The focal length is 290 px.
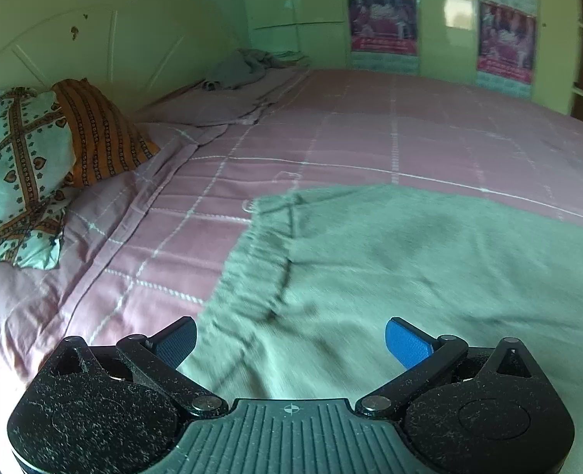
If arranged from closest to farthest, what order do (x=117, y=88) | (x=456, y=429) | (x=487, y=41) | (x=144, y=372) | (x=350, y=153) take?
(x=456, y=429) < (x=144, y=372) < (x=350, y=153) < (x=117, y=88) < (x=487, y=41)

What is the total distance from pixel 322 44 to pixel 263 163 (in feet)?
4.541

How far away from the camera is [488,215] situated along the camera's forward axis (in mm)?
324

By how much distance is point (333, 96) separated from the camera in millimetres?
767

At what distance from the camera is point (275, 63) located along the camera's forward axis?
1.032 meters

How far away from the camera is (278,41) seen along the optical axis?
57.91 inches

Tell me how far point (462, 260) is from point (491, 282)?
0.043 meters

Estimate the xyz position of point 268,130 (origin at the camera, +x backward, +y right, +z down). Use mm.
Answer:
(-590, -50, -229)

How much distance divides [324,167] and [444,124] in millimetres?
348

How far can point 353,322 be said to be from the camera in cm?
24.2

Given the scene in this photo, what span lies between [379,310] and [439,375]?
0.589ft

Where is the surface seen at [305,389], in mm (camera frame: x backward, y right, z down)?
(-203, 11, 118)

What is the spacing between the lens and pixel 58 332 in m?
0.278

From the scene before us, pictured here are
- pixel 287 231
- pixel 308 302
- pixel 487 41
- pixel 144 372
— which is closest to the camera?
pixel 144 372

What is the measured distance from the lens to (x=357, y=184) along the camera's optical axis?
41.3 cm

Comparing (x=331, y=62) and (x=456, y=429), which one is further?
(x=331, y=62)

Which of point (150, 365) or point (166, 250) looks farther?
point (166, 250)

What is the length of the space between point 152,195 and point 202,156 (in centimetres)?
13.0

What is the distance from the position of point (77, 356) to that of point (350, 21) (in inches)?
70.30

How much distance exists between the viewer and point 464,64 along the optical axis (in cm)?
121.1

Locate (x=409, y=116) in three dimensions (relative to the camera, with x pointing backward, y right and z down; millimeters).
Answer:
(-606, 279, -290)

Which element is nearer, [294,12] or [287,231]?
[287,231]

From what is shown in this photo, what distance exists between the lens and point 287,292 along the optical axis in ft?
0.911
